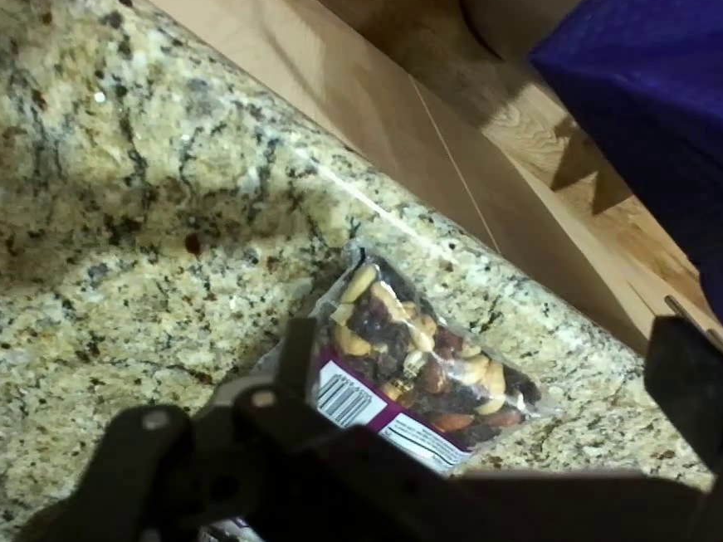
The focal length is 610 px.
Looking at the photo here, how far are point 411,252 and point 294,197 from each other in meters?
0.07

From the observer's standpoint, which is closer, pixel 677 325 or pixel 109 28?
pixel 677 325

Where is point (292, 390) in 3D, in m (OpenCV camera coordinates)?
(-0.014, 0.025, 0.125)

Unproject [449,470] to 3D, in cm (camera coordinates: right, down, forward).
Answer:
(4.6, 10.5, 31.8)

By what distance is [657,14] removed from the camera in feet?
1.28

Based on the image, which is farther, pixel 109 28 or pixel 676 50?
pixel 676 50

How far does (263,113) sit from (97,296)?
0.418 ft

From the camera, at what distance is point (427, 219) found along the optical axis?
1.002 ft

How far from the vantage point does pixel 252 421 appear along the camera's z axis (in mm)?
110

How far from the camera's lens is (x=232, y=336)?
326 millimetres

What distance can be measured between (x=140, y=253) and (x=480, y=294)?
0.17 metres

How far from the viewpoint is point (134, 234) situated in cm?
29.2

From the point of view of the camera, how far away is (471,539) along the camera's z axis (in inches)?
2.84

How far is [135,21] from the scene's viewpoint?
9.78 inches

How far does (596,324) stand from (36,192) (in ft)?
1.05

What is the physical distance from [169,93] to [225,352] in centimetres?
13.9

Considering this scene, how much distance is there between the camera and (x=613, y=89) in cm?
36.4

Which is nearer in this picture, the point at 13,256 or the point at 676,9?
the point at 13,256

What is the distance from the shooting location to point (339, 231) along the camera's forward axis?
29.8 centimetres

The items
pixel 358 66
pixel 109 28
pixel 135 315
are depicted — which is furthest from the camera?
pixel 358 66

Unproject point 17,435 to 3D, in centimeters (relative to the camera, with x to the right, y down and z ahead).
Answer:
(-19.7, 9.4, 35.1)

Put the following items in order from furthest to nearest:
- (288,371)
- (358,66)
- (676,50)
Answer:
1. (358,66)
2. (676,50)
3. (288,371)

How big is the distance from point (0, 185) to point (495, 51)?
958 millimetres
